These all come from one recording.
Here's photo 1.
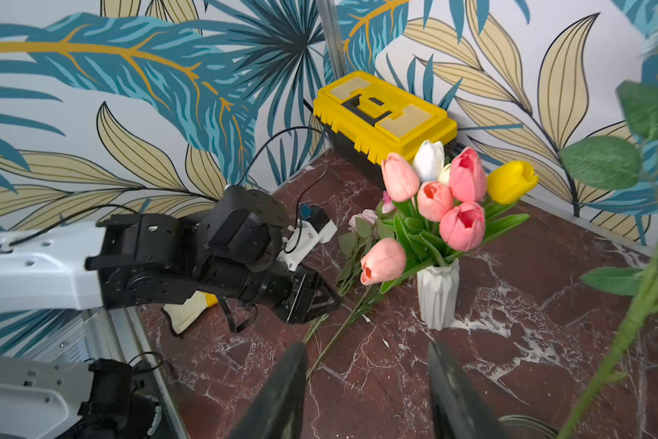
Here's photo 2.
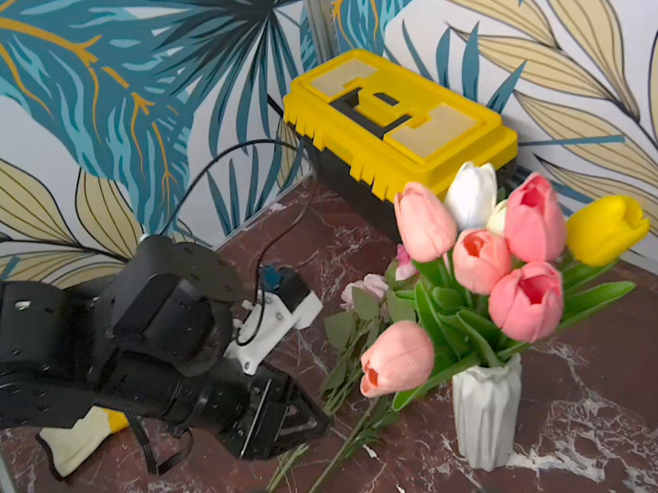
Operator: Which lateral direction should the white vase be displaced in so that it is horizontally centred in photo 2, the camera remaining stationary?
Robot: left
